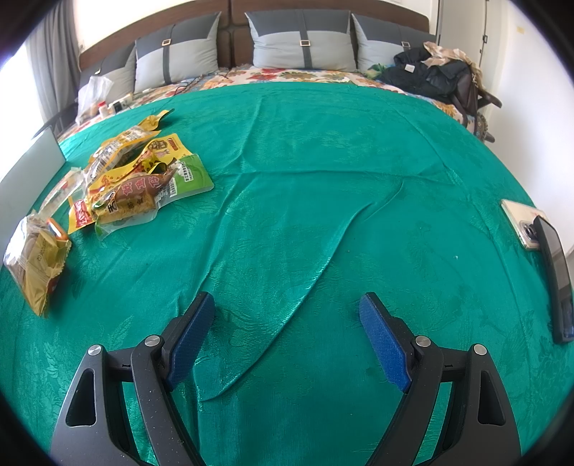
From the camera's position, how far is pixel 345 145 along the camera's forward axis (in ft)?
0.727

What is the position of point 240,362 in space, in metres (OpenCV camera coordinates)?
(-0.022, 0.064, 0.099)

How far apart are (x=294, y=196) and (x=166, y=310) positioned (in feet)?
0.402

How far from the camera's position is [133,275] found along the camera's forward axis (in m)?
0.129

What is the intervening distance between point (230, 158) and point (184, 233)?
9.6cm

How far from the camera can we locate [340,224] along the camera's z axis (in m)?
0.152

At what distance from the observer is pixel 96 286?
0.121 metres

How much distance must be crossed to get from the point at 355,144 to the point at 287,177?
0.334 feet

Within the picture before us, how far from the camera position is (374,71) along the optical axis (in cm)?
80.7

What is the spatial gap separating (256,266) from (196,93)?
1.616 feet

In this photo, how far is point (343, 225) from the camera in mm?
152

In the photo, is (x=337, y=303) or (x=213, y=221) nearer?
(x=337, y=303)

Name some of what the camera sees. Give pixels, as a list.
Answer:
- phone [520, 226]

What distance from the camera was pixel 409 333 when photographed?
0.073 m

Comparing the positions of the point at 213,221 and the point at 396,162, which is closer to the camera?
the point at 213,221

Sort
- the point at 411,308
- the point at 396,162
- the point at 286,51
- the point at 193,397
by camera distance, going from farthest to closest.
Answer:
1. the point at 286,51
2. the point at 396,162
3. the point at 411,308
4. the point at 193,397

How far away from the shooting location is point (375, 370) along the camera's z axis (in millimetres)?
93

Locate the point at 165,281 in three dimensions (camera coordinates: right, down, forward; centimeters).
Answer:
(-7.7, 2.9, 12.7)
